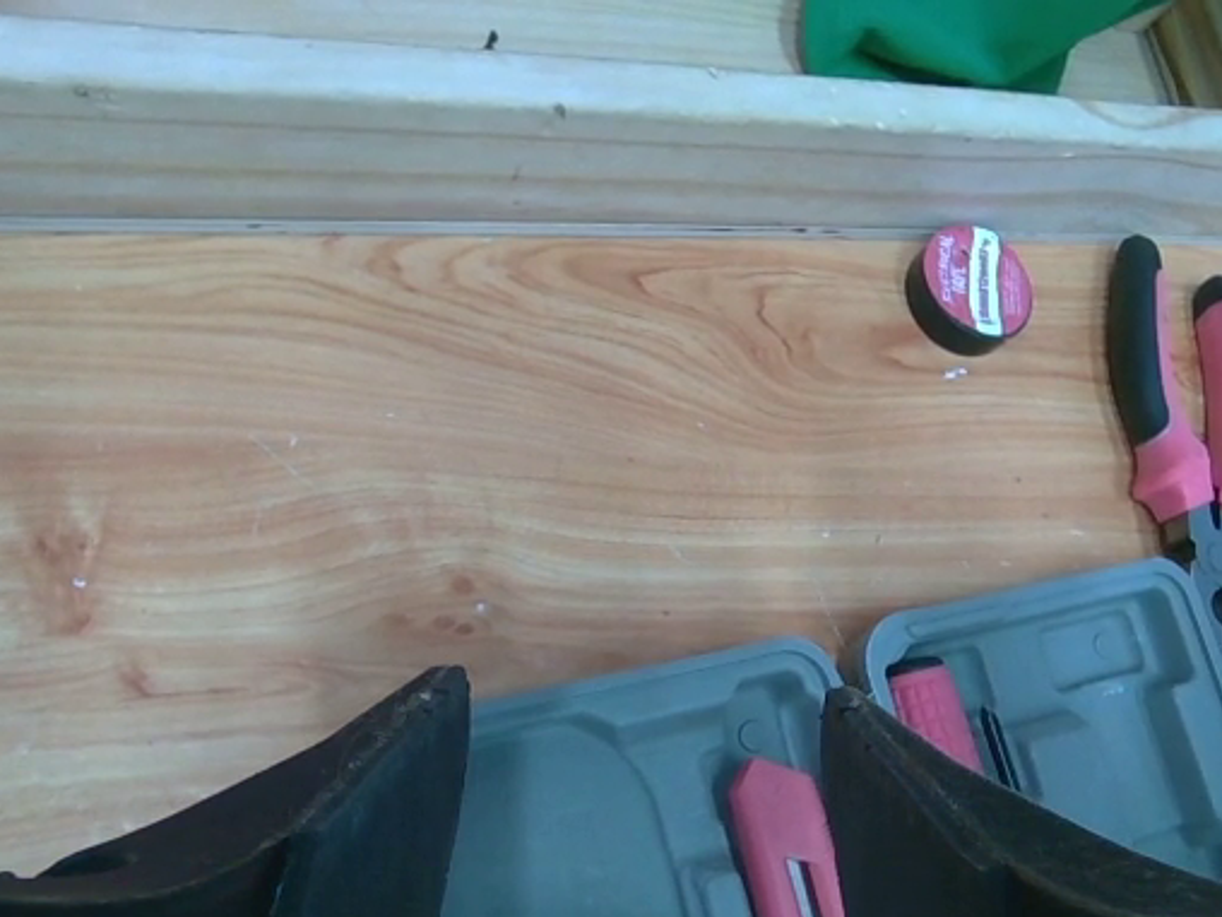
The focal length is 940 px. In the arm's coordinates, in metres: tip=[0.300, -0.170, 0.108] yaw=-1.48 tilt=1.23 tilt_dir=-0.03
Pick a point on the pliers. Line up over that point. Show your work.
Pliers: pixel (1201, 492)
Where the gripper would land: (536, 773)
Error right in the picture ~ 0.212 m
Error up in the picture ~ 0.102 m
Picture right, in the arm's axes = (cos(yaw), sin(yaw)) = (cos(-1.48), sin(-1.48)) = (0.091, -0.996)
Picture up, in the arm's axes = (-sin(yaw), cos(yaw)) = (0.996, 0.091)
Move = error right * picture right + error up * picture up = 0.212 * (0.091, -0.996) + 0.102 * (0.996, 0.091) = (0.121, -0.202) m
Goal = tip + move = (0.300, -0.170) + (0.121, -0.202) = (0.421, -0.372) m
Distance to move = sqrt(0.121**2 + (-0.202)**2) = 0.235 m
Lined up before the move (within 0.02 m)? 0.235 >= 0.02, so no
